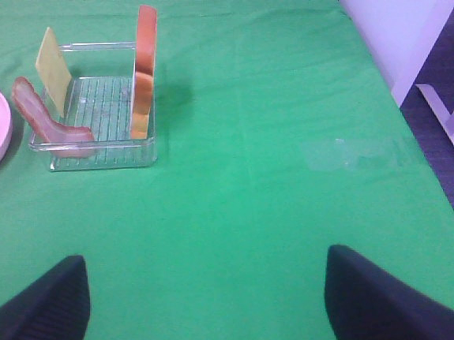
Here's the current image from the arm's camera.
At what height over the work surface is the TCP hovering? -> To bring its tips level with the work surface, the hand must descend 23.7 centimeters.
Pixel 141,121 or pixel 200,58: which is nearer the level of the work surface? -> The one that's lower is pixel 200,58.
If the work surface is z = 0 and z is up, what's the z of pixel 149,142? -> Relative to the work surface, the height of pixel 149,142 is 3.8 centimeters.
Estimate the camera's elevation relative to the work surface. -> The camera is 35.0 centimeters above the work surface.
